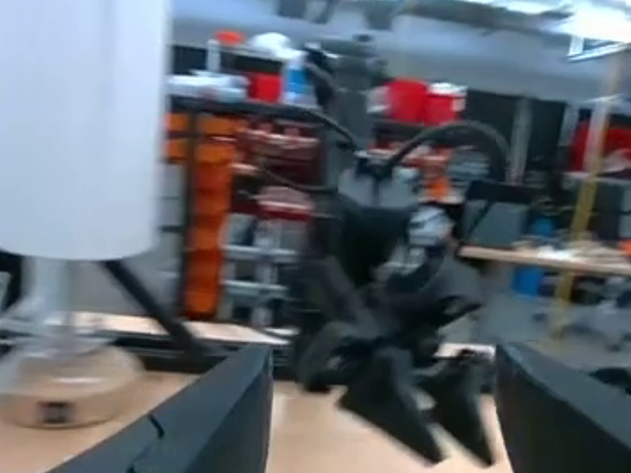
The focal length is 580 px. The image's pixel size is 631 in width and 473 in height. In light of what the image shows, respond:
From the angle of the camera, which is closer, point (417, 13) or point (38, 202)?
point (38, 202)

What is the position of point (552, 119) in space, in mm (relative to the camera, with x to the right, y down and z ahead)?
(2055, -1007, 5034)

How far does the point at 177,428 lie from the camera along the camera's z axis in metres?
0.069

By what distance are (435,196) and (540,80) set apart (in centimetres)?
318.3

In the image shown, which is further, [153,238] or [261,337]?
[261,337]

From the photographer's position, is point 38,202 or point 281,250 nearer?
point 38,202

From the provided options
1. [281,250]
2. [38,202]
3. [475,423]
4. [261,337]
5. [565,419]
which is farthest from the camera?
[281,250]

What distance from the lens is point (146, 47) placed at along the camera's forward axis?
517 millimetres

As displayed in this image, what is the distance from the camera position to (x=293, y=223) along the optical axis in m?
2.353

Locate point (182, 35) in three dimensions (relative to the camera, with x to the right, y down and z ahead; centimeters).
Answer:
(-102.2, -154.4, 456.2)

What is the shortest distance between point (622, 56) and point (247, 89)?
381.3 centimetres

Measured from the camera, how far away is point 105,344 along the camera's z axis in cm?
65.0

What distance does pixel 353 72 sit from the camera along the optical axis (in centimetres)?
60.9

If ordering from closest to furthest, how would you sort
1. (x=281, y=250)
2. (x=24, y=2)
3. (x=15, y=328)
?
(x=24, y=2)
(x=15, y=328)
(x=281, y=250)

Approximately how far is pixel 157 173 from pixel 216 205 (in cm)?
210.5

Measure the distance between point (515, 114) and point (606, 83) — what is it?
0.811m

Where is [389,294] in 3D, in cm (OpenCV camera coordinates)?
(5.7, 4.4, 44.4)

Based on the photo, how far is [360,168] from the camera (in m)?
0.483

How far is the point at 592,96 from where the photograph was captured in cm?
500.3

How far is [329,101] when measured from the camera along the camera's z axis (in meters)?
0.602

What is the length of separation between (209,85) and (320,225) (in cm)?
222.7

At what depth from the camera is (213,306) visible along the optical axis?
2.639m

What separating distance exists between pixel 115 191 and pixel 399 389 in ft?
1.009
